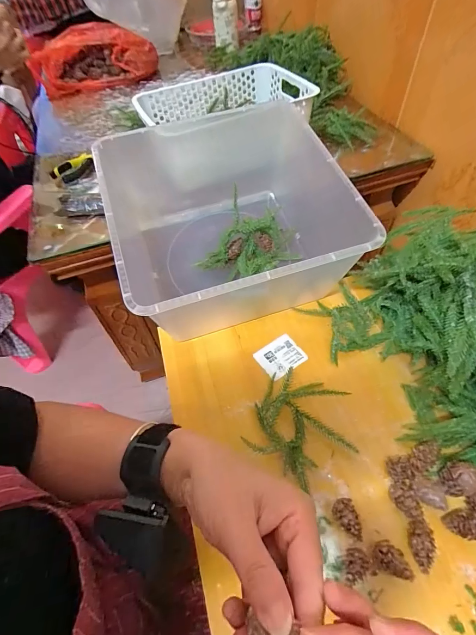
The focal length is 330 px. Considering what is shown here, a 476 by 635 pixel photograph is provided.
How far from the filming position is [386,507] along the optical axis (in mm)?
332

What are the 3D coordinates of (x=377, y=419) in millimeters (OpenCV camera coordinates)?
(163, 120, 386)

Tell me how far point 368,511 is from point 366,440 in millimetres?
71

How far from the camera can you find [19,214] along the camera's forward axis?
0.767 metres

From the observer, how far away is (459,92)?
0.596 meters

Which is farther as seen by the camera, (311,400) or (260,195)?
(260,195)

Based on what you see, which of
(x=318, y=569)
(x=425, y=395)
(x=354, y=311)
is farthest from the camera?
(x=354, y=311)

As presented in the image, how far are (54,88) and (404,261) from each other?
3.937 feet

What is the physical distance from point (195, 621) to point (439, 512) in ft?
0.906

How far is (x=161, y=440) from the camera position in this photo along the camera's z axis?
247 mm

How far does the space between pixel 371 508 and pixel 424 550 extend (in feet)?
0.171

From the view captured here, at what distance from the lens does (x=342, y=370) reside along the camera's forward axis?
42.3 cm

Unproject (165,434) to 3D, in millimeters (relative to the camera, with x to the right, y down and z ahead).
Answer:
(-55, 89, 251)

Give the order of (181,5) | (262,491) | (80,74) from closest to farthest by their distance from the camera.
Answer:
(262,491)
(80,74)
(181,5)

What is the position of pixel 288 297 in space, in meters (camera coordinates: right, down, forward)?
(0.073, -0.028, 0.470)

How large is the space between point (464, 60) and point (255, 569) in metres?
0.794

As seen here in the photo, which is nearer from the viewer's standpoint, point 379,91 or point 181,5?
point 379,91

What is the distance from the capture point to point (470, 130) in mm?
619

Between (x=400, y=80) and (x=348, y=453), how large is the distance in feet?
2.961

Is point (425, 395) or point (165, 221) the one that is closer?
point (425, 395)

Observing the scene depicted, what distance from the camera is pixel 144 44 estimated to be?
1.053m

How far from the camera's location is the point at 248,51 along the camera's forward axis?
1028mm

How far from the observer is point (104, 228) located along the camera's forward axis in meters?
0.593
